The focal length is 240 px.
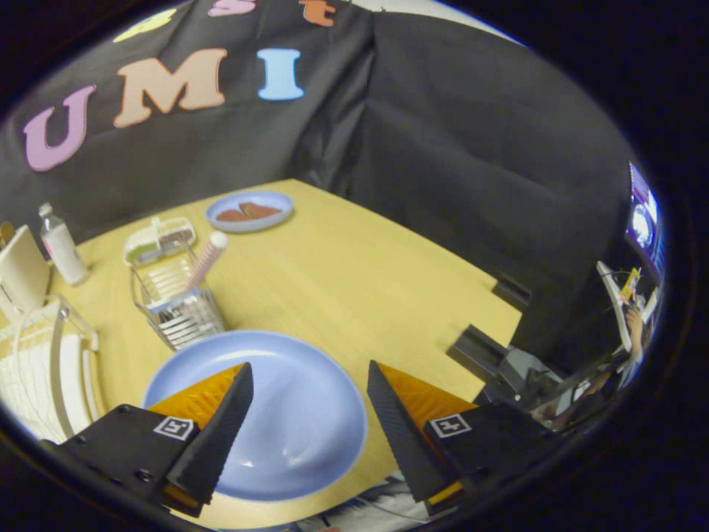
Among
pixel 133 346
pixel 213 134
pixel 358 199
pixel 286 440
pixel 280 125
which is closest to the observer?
pixel 286 440

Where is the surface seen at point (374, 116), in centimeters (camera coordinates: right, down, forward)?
(11.6, -73.0, 84.4)

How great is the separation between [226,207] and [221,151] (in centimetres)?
31.8

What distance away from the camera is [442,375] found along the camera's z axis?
0.239 metres

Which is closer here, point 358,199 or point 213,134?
point 213,134

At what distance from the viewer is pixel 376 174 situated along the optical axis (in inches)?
38.81

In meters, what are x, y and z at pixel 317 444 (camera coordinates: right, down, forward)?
(-0.024, 0.178, 0.154)

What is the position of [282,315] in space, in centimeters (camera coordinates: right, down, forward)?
(-9.2, 7.3, 29.5)

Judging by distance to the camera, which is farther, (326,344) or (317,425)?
(326,344)

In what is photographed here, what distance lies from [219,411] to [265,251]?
1.211 ft

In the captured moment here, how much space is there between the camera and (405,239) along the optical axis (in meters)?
0.487

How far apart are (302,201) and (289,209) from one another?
12.6 cm

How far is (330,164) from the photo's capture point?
3.105ft

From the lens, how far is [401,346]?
0.892 ft

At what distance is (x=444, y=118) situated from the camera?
680 mm

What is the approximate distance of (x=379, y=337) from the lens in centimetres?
28.1

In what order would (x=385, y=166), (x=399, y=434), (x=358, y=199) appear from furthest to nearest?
(x=358, y=199) > (x=385, y=166) > (x=399, y=434)

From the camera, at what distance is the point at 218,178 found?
696 millimetres

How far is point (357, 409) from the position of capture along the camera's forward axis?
0.562ft

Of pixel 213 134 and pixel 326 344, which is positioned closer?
pixel 326 344

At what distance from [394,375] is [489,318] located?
0.883ft

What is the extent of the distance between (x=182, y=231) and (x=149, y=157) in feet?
1.321

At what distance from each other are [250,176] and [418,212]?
2.191 ft
